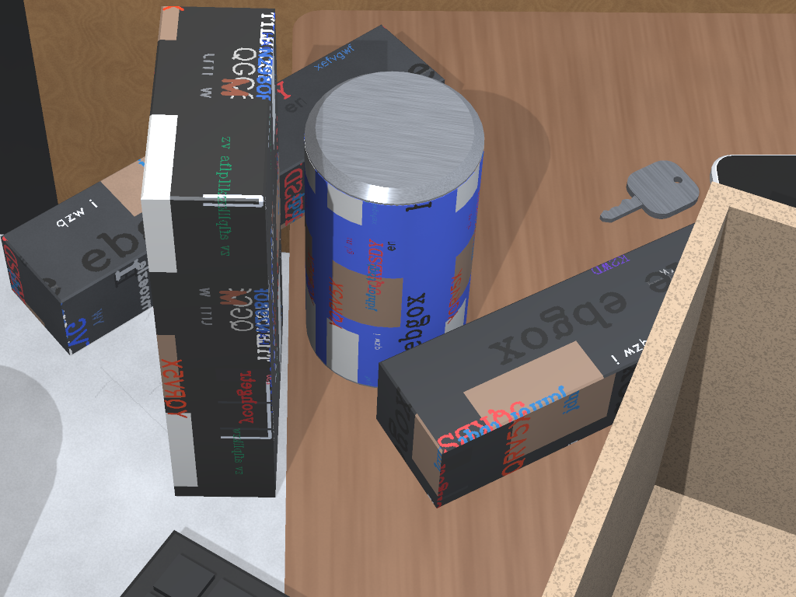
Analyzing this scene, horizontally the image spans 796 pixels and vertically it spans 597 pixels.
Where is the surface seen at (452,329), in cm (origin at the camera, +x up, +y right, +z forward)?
(-1.2, 2.1, 72.2)

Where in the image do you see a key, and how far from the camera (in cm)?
[656,193], 81.7 cm

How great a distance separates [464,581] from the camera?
2.294 ft

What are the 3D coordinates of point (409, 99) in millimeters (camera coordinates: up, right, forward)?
(73, 4, 684)

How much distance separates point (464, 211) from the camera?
0.680 metres

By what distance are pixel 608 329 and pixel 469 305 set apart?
0.077 metres

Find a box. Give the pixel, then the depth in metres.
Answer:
(525,374), 0.710 metres

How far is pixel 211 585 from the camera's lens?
0.678m

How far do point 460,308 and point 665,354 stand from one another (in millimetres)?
186

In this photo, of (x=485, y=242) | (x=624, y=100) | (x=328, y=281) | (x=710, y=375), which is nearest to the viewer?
(x=710, y=375)

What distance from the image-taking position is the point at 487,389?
705 millimetres

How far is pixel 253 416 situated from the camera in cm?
67.4

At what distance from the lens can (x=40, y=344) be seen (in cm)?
76.0

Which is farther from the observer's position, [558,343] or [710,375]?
[558,343]

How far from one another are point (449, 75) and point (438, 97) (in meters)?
0.181

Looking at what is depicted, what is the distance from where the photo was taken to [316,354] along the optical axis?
756 millimetres

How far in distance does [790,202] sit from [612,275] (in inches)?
4.55

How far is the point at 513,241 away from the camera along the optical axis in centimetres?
80.2

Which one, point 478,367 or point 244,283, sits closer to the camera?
point 244,283
